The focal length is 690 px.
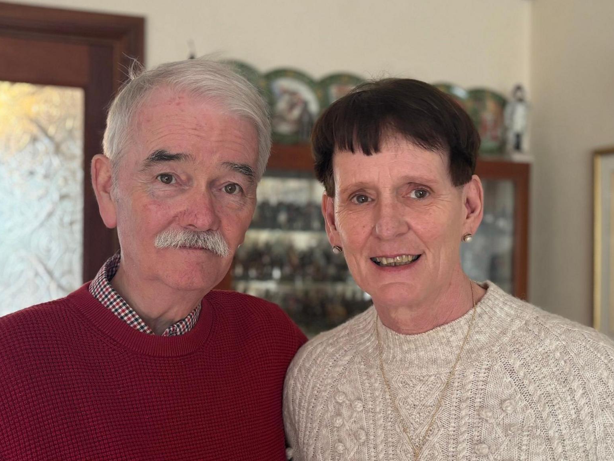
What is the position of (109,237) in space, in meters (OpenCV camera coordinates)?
(-0.95, 0.04, 3.30)

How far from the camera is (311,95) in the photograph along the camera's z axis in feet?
11.7

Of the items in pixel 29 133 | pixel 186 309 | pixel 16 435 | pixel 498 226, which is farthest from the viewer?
pixel 498 226

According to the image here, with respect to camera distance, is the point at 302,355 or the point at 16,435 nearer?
the point at 16,435

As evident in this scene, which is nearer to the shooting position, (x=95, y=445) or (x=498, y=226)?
(x=95, y=445)

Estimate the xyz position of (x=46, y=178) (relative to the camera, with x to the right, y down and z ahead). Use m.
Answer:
(-1.23, -0.24, 3.25)

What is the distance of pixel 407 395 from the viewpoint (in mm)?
1410

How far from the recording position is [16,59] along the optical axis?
3127 mm

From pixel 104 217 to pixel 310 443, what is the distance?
68cm

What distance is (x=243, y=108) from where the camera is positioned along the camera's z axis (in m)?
1.49

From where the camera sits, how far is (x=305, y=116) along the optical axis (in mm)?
3524

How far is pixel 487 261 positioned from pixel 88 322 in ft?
9.46

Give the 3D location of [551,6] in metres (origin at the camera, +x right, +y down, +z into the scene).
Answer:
(1.35, -1.24, 3.87)

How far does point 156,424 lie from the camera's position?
1345mm

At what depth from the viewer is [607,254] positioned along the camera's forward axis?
339 centimetres

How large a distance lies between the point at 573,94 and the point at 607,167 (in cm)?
50

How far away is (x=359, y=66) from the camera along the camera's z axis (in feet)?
12.2

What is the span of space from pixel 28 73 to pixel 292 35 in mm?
1308

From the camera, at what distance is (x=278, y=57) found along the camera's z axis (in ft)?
11.7

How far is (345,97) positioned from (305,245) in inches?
85.4

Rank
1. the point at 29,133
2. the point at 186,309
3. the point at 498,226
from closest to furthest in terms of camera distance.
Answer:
the point at 186,309 → the point at 29,133 → the point at 498,226

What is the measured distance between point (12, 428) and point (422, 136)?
0.92m

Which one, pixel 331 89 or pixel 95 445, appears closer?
pixel 95 445
